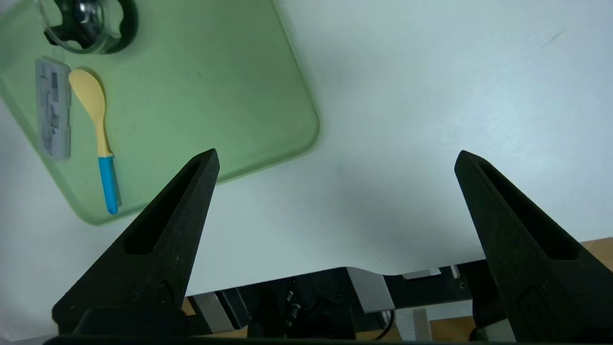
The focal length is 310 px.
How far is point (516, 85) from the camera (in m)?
0.260
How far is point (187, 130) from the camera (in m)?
0.352
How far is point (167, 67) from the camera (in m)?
0.332
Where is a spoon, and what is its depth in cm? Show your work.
Pixel: (86, 86)
Opposite edges: (81, 69), (115, 186)
Apparent span = sqrt((115 - 81)**2 + (186 - 69)**2) = 122 px
True span ~ 14.6 cm
Depth = focal length * true span / apparent span = 310 * 14.6 / 122 = 37.1 cm
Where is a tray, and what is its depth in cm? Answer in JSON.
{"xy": [205, 87], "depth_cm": 32.9}
